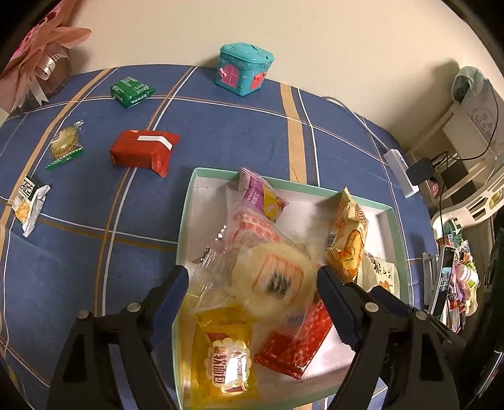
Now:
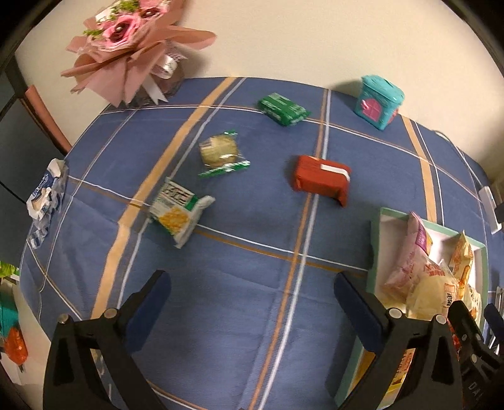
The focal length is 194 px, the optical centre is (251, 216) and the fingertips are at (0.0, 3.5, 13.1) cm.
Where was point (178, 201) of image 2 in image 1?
[26, 193]
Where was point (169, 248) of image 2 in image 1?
[24, 238]
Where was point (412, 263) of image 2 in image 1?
[235, 229]
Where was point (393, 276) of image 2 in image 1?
[207, 247]
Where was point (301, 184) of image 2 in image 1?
[116, 158]
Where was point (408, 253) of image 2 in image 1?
[231, 217]
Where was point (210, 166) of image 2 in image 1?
[55, 157]
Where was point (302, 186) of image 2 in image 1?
[118, 161]
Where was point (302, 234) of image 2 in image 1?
[114, 210]
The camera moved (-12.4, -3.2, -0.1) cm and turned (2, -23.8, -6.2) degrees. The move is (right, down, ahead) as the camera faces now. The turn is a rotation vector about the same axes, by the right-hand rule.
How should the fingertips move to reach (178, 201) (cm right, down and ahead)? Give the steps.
Match in image 1: (26, 193)
Lens distortion: too large to triangulate
Depth by eye: about 21.6 cm
Right of the camera: about -8.5 cm
Down from the camera: about -1.8 cm
Offset = (right, down, depth) - fingertips = (-8.5, -1.8, 21.6) - (0.0, 3.5, 13.1) = (-8.5, -5.3, 8.5) cm
Between the fingers? no
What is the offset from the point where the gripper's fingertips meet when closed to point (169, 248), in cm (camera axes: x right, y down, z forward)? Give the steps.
Match in image 1: (24, 238)
Lens distortion: too large to triangulate
Depth by eye: about 21.9 cm
Right of the camera: about -9.9 cm
Down from the camera: about 3.8 cm
Offset = (right, down, depth) - fingertips = (-9.9, 3.8, 21.9) - (0.0, 3.5, 13.1) = (-9.9, 0.3, 8.8) cm
Between the fingers? no
